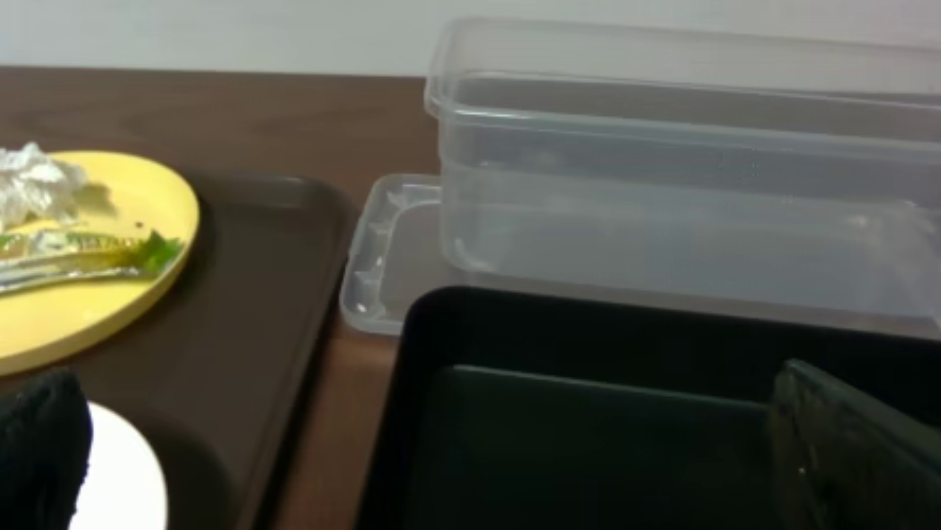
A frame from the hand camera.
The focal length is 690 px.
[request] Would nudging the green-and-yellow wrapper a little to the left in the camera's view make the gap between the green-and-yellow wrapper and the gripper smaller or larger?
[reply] Larger
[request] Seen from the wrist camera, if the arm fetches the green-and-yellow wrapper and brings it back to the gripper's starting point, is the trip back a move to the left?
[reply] No
